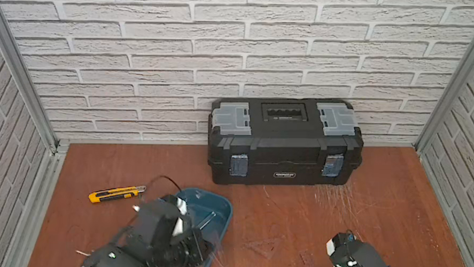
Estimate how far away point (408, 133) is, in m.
1.238
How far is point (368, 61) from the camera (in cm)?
104.9
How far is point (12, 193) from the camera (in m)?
1.038
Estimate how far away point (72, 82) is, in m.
1.098
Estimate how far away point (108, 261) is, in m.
0.564
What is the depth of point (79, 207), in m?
1.077
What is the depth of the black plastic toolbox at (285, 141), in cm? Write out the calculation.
Real size ≈ 24.9 cm
Edge pixels: (285, 97), (285, 185)
Apparent size = 185 − 97 = 88 px
Focal length ≈ 390 px
Distance = focal length × real size / apparent size = 390 × 24.9 / 88 = 110.4 cm
